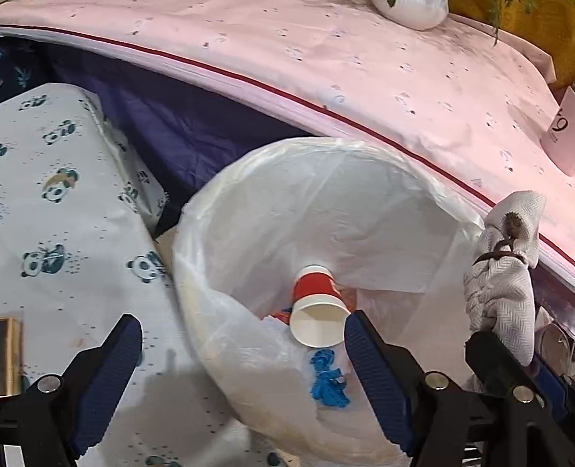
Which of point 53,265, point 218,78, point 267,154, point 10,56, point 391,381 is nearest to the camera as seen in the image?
point 391,381

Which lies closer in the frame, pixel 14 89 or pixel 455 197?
pixel 455 197

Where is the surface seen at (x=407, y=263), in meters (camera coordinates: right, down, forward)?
(0.126, 0.031, 0.327)

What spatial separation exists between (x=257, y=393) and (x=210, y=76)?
0.927 feet

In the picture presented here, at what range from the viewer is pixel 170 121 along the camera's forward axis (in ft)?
1.919

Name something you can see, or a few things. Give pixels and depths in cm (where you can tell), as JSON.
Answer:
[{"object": "trash bin", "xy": [240, 211], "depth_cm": 25.5}, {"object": "blue crumpled scrap", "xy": [325, 380]}, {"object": "tabletop", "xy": [36, 179], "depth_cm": 21.2}, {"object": "pink-covered bed", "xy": [320, 40], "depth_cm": 36.7}, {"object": "red paper cup", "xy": [317, 313], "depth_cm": 33.0}]

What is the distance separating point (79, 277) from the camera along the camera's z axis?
0.580 ft

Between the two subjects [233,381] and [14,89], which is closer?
[233,381]

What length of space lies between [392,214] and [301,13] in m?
0.340

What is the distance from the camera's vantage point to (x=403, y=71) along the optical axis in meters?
0.362

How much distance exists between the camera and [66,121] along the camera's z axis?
25.7 cm

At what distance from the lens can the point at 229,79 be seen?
290mm

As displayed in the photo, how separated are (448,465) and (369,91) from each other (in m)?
0.306

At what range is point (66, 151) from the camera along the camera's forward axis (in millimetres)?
236

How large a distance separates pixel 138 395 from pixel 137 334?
7.5 centimetres

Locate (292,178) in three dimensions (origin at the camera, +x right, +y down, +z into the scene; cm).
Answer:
(0.4, -4.7, 28.3)

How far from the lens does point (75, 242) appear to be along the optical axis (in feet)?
0.626

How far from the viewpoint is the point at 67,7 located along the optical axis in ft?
1.106
